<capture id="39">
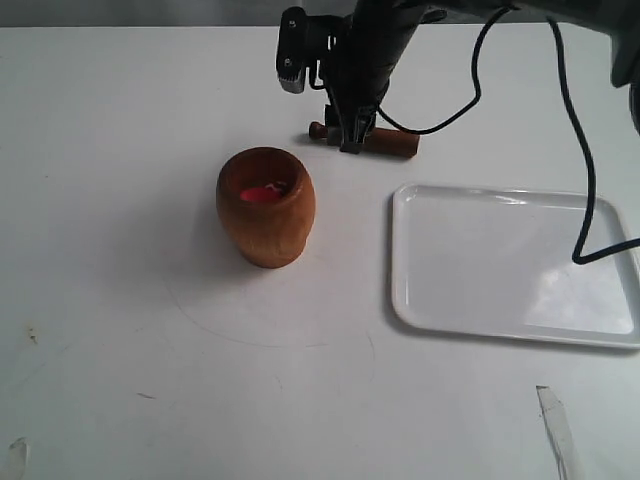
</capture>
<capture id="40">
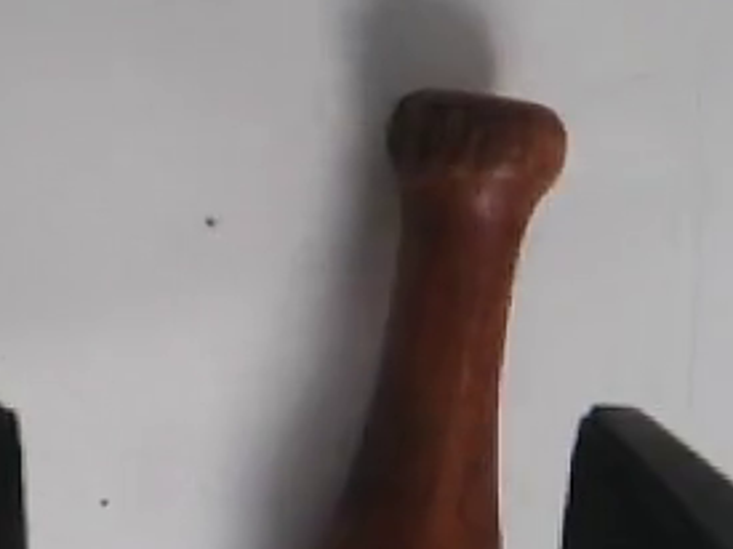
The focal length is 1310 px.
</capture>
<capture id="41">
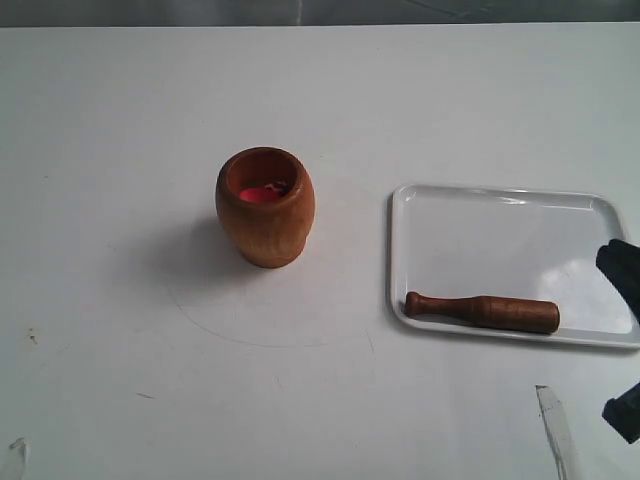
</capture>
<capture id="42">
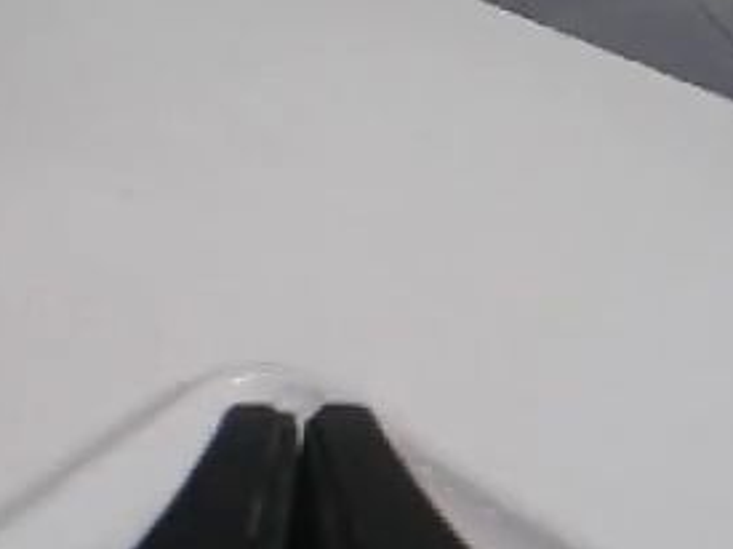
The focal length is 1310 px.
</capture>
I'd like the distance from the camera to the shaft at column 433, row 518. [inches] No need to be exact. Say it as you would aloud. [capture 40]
Seven inches
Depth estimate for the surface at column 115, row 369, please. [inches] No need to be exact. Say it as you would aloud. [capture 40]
Seven inches
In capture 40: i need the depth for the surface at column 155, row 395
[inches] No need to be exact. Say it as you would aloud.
Seven inches
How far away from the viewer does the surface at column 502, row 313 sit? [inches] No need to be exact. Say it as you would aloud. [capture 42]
Twenty inches
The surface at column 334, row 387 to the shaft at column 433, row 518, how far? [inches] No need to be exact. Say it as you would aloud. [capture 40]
One inch
